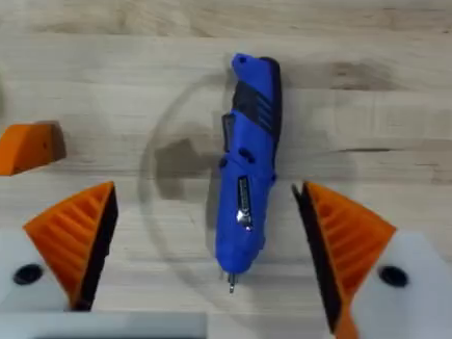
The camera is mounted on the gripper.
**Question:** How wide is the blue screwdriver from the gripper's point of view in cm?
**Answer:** 5.1

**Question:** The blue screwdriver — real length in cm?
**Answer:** 19.8

